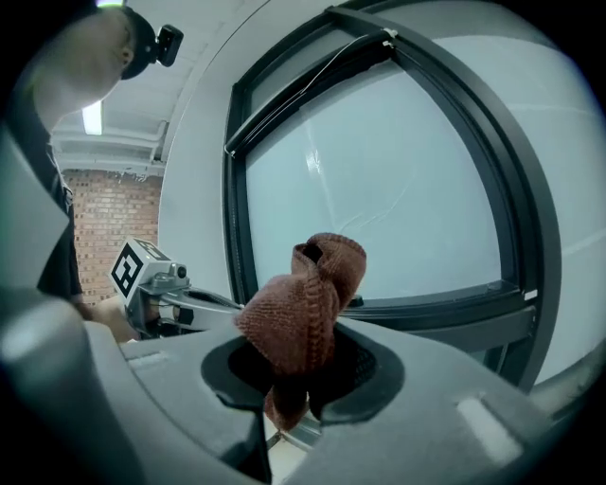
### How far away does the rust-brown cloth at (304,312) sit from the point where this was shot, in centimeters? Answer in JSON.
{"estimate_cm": 6.1}

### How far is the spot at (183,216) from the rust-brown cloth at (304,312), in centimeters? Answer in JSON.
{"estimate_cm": 67.7}

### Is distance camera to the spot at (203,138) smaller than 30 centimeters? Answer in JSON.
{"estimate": false}

